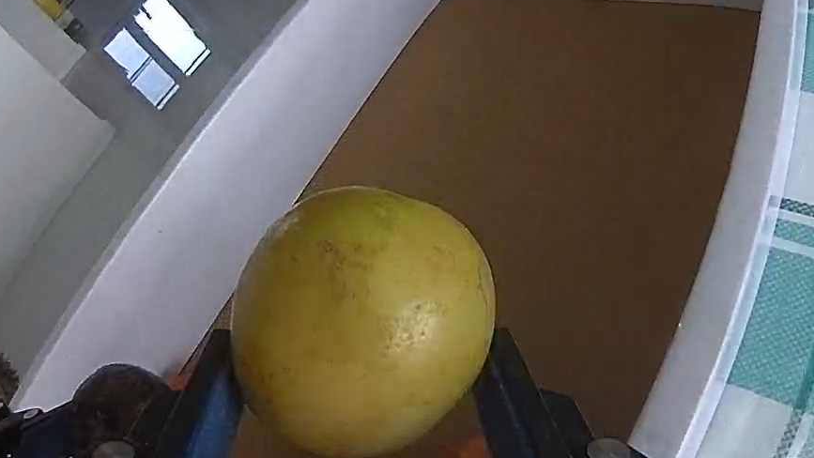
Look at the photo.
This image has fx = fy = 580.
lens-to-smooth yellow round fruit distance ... 0.090 m
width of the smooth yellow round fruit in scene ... 0.045 m
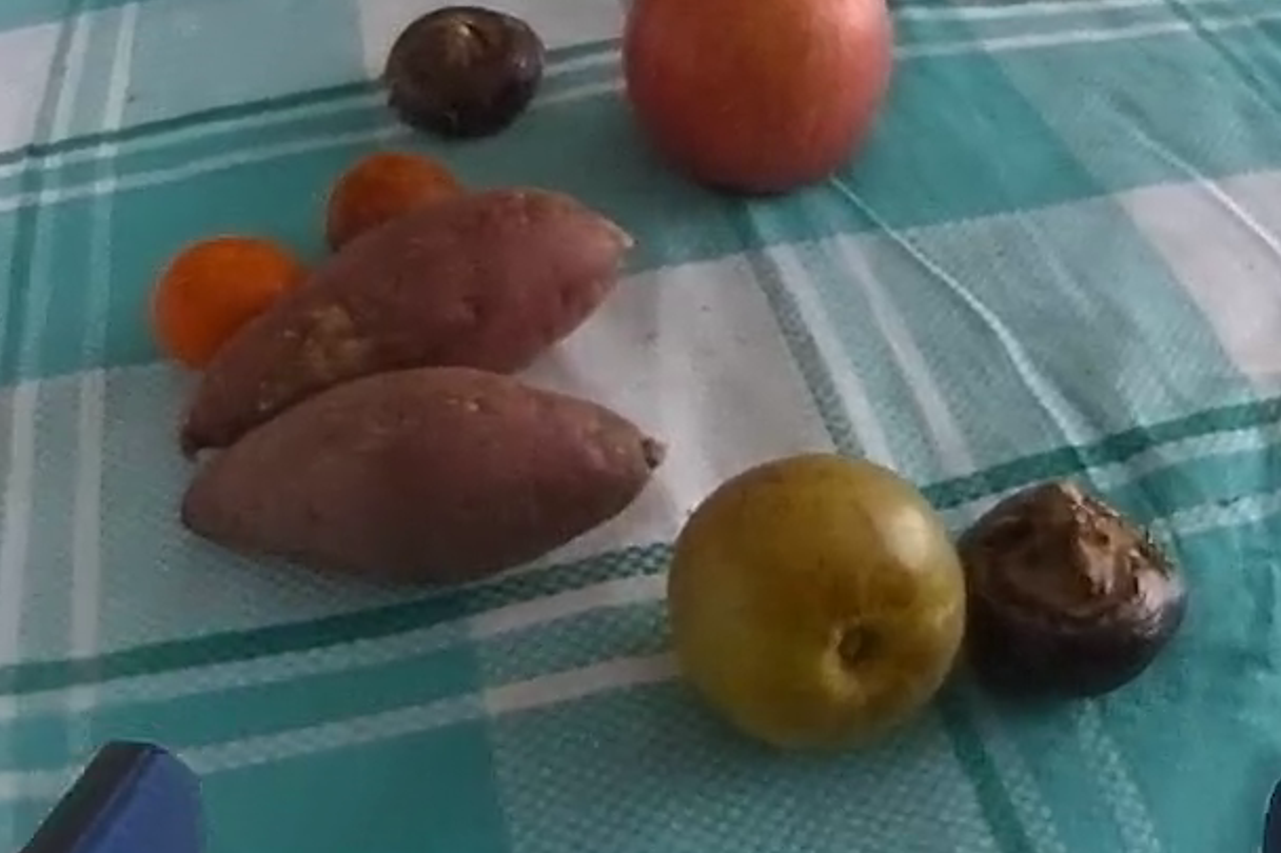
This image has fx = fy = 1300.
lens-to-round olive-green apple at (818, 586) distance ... 0.194 m
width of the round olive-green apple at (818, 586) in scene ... 0.046 m
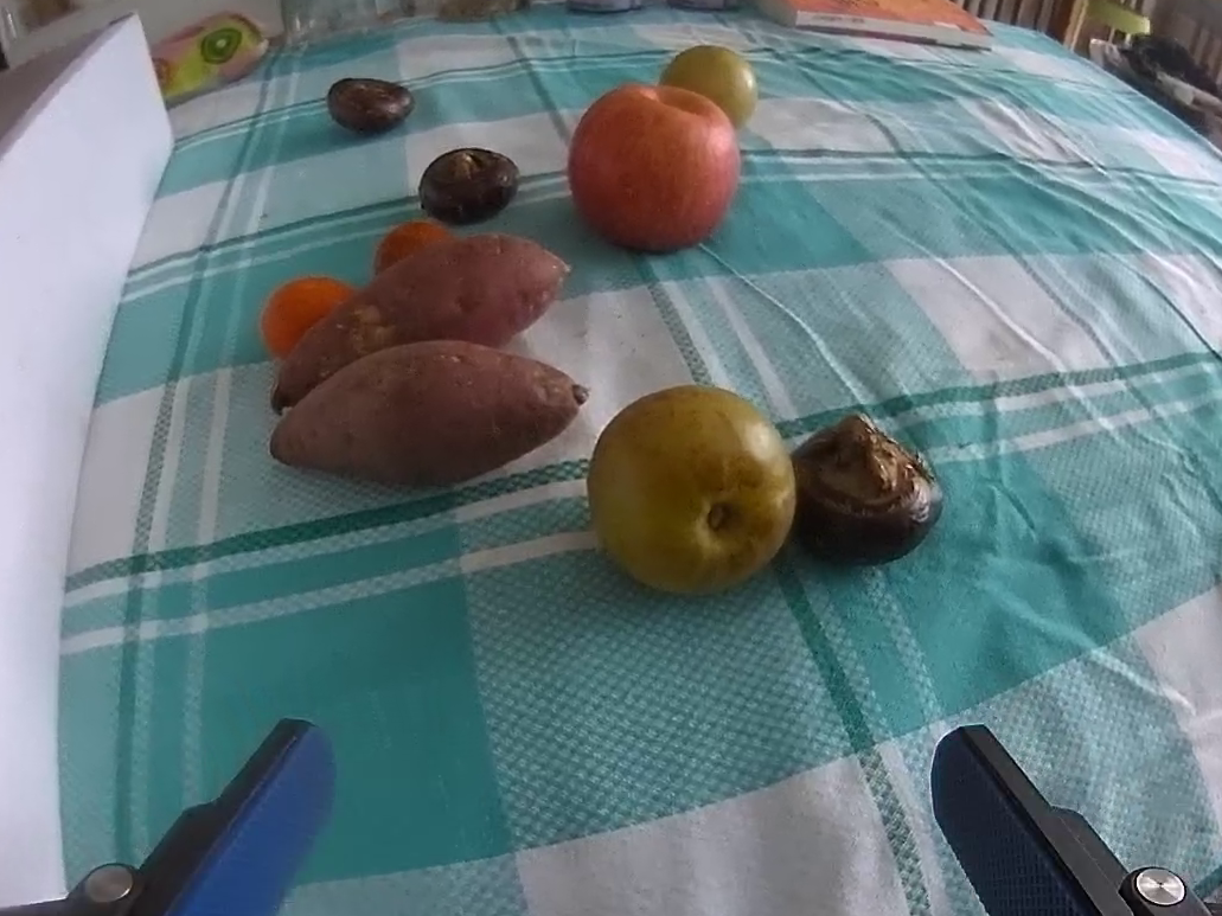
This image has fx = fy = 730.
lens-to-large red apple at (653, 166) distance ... 0.233 m
